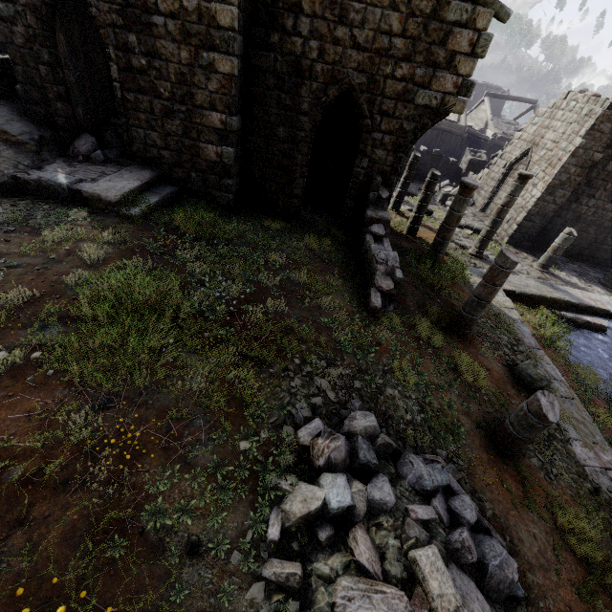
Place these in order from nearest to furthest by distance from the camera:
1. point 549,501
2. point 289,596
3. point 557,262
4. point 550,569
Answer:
point 289,596, point 550,569, point 549,501, point 557,262

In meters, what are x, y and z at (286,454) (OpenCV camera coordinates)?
(-0.27, 2.02, 4.15)

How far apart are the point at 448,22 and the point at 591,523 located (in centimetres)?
1098

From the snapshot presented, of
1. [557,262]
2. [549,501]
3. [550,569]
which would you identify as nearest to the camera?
[550,569]

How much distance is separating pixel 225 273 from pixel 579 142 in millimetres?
16967

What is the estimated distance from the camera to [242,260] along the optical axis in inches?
273

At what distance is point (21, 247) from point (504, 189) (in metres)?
23.0

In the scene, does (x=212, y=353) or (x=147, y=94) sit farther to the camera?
(x=147, y=94)

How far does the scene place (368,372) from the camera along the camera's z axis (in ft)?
19.8

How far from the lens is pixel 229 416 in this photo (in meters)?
4.21

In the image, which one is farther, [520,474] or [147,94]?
[147,94]

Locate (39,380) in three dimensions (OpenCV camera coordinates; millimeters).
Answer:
(-3228, 898, 3709)

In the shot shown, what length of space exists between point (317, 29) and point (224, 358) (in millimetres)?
8418

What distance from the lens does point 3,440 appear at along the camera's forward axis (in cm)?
312

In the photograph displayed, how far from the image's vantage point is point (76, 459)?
3.21 meters

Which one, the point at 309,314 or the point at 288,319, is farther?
the point at 309,314

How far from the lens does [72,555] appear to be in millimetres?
2760

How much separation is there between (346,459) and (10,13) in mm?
12404

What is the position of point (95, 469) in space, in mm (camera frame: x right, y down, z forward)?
(-2184, 1699, 3170)

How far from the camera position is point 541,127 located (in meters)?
16.7

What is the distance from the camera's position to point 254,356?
5332 mm

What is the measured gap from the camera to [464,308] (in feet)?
27.7

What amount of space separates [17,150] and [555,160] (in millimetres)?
20900
